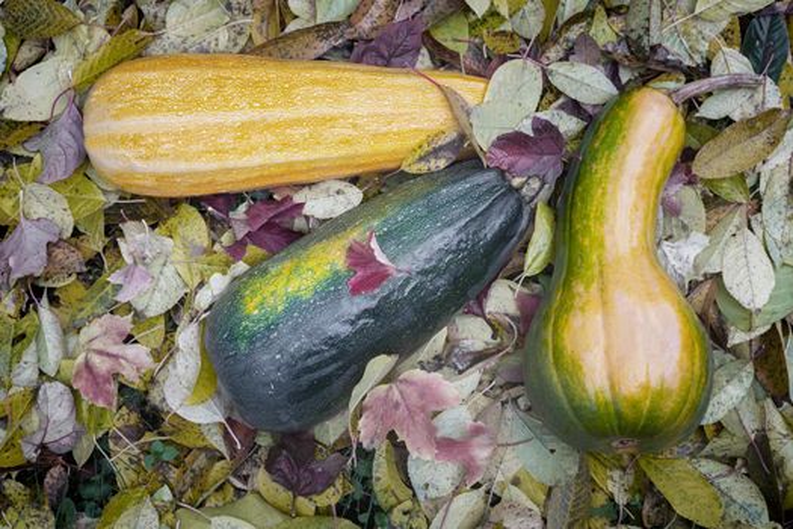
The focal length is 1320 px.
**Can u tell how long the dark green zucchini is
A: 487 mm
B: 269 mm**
B

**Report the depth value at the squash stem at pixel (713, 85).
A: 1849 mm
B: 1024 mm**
B

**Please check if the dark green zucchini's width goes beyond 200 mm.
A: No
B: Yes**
A

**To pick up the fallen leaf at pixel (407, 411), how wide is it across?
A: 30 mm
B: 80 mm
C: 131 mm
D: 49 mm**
B

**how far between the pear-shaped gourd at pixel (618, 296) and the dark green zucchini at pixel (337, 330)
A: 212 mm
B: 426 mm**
A

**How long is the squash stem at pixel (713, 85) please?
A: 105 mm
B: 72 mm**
B

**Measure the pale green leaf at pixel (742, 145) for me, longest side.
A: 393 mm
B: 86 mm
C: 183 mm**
B

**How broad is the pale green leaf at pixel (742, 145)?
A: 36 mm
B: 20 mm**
A

